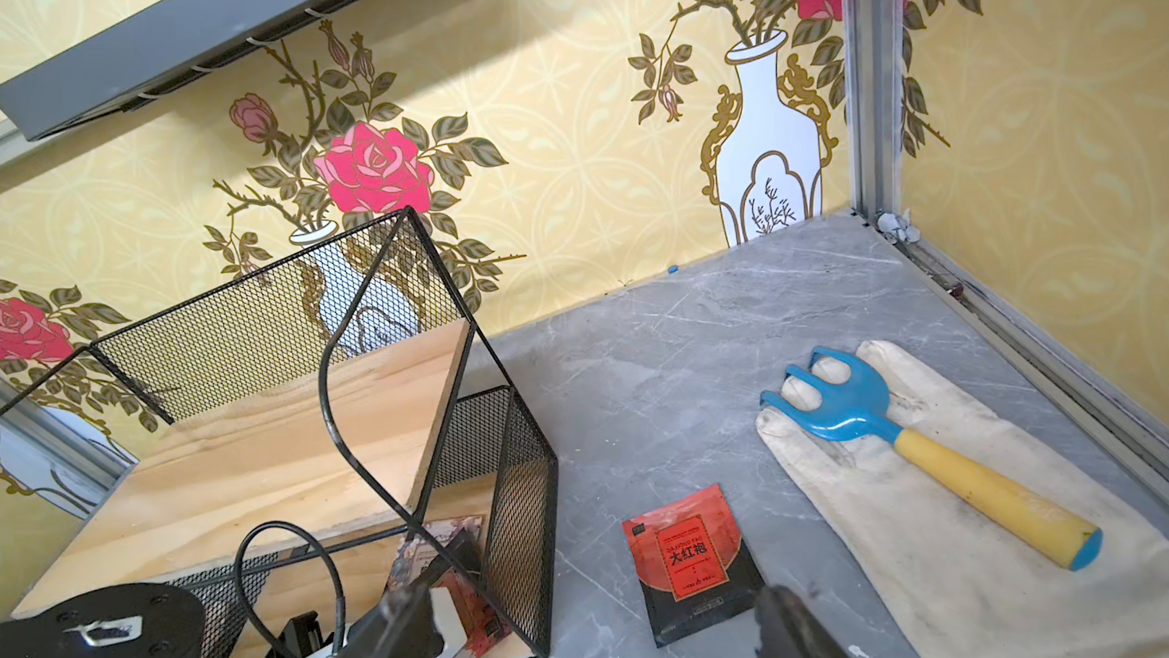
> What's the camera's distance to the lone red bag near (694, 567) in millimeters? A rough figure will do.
Approx. 335mm.
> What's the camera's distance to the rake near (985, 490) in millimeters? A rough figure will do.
Approx. 288mm.
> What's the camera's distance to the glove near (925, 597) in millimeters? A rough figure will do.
Approx. 280mm.
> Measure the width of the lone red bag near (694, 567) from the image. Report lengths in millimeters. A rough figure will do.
Approx. 76mm.
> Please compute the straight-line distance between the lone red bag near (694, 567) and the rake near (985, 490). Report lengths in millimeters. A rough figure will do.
Approx. 179mm.
